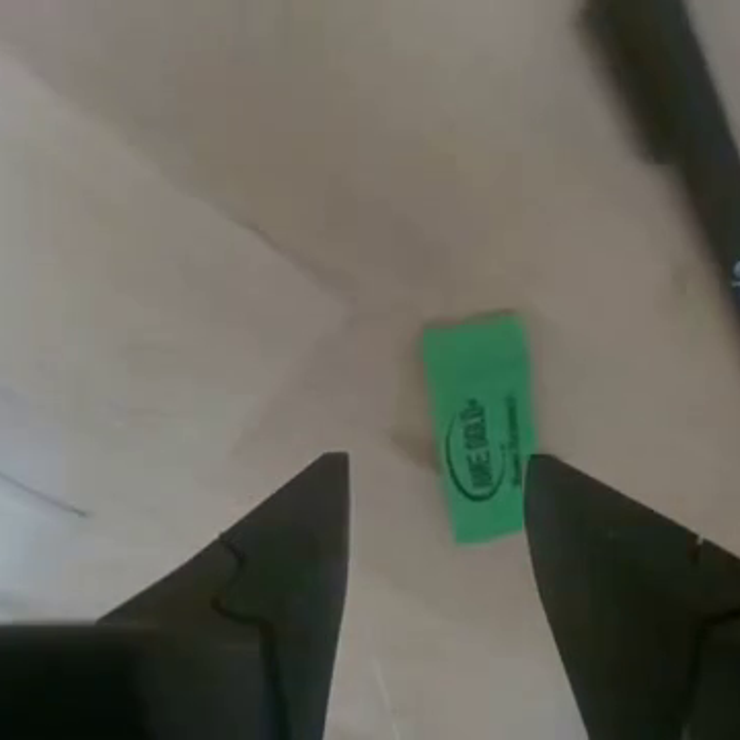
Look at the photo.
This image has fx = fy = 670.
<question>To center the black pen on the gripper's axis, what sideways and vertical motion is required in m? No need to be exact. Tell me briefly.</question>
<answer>I'd say 0.03 meters to the right and 0.07 meters up.</answer>
